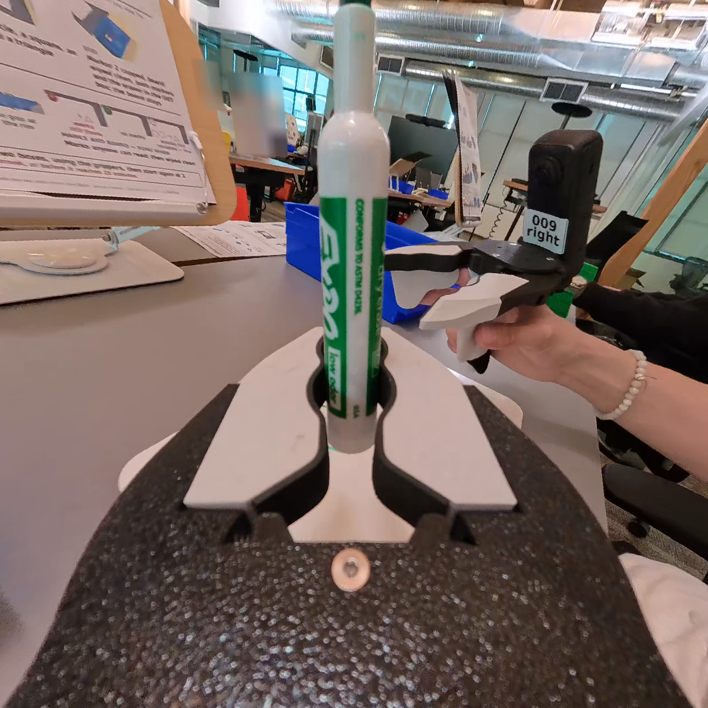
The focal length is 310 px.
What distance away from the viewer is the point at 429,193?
4.837 metres

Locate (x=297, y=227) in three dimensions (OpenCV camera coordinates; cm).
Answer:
(-9.8, -22.1, 54.2)

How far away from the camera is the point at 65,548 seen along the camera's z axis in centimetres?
15.5

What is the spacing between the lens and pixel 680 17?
131.74 inches

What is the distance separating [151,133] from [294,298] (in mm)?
241

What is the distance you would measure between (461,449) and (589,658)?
37 mm

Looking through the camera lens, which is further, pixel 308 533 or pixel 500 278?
pixel 500 278

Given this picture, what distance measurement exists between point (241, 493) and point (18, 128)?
37.7 centimetres

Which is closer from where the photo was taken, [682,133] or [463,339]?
[463,339]

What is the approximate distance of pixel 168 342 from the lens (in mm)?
311

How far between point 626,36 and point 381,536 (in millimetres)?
6301

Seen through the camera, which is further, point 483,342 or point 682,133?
point 682,133

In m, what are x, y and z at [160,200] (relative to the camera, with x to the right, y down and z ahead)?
(-0.210, -0.168, 0.339)

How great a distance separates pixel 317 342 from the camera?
0.373ft

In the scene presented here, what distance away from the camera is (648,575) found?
0.954ft

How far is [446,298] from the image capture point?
203 mm

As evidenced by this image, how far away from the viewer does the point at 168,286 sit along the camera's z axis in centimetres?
40.6

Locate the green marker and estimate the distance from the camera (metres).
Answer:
(353, 267), 0.078 metres
